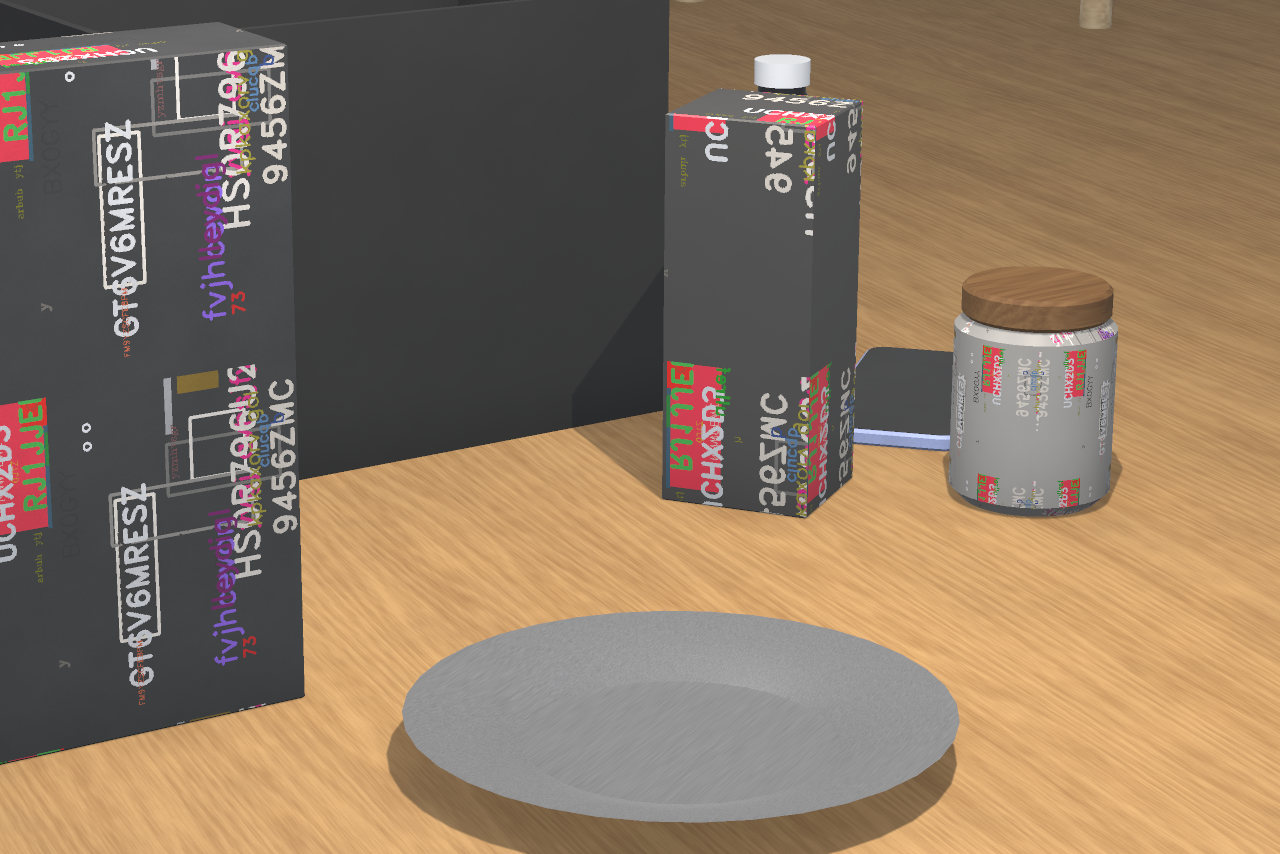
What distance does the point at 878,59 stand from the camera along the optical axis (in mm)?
2587

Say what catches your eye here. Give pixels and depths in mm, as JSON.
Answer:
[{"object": "box", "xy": [760, 299], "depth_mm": 1422}, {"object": "jar", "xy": [1033, 391], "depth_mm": 1425}]

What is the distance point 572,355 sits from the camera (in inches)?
61.73

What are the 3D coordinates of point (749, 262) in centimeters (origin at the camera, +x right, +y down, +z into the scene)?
(5.0, -7.5, 141.9)

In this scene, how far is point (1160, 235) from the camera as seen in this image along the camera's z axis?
1990mm

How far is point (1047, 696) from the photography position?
4.051 ft

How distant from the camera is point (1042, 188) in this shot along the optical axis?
2120 mm

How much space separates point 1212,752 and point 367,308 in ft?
1.642

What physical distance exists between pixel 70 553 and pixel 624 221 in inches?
18.99

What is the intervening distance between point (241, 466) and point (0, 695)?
0.408ft

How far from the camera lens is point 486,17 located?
58.66 inches

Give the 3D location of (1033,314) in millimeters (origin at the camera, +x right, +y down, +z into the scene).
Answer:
(179, -51, 1418)

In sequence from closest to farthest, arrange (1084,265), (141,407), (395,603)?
(141,407)
(395,603)
(1084,265)

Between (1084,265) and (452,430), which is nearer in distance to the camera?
(452,430)

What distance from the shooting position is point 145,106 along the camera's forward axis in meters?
1.127

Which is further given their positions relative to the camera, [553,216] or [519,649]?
[553,216]

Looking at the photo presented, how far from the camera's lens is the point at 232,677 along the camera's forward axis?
47.54 inches

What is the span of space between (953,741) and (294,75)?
19.25 inches
